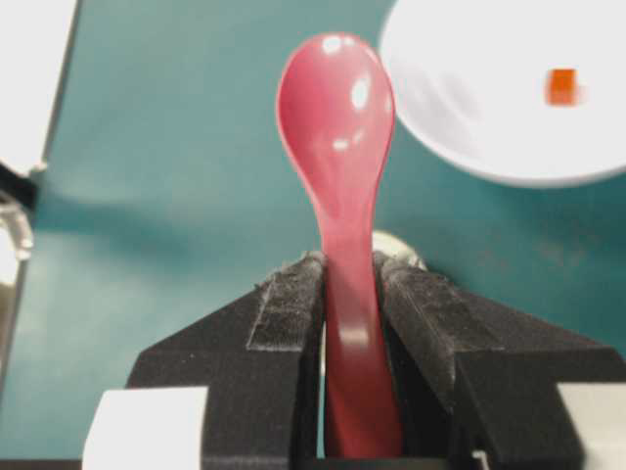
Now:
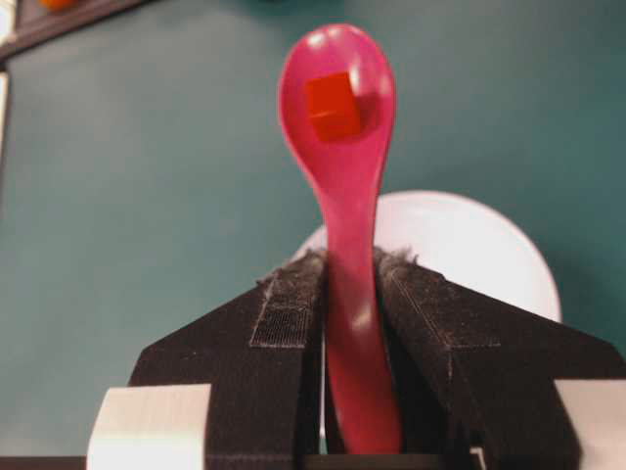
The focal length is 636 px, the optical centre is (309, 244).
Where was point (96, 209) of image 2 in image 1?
out of view
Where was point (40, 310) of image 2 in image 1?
[116, 57]
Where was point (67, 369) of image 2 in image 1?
[139, 114]
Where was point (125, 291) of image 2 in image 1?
[209, 41]
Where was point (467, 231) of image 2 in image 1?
out of view
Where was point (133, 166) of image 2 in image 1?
out of view
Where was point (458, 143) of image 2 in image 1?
out of view
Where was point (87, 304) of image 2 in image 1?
[167, 52]
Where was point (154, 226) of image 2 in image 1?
out of view
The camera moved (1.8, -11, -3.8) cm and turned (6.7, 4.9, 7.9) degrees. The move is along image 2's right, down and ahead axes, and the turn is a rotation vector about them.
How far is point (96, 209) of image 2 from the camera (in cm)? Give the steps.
Match in image 1: out of view, so can't triangulate
Estimated depth ~ 52.6 cm
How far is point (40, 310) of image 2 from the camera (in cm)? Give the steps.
Match in image 1: (116, 57)
Lens distortion: small
Without the rotation = (116, 57) rotated by (-6.7, -4.9, -7.9) degrees = (41, 163)
Disparity in y = 163 - 310 = -147 px
Pixels from centre = 163 - 244 = -81 px
Depth = (focal length * move down - pixels from centre * move ahead) / disparity = (636 * (-11) - (-81) * (-3.8)) / (-147) = (-6996 - 307.8) / (-147) = -7303.8 / (-147) = 49.7 cm
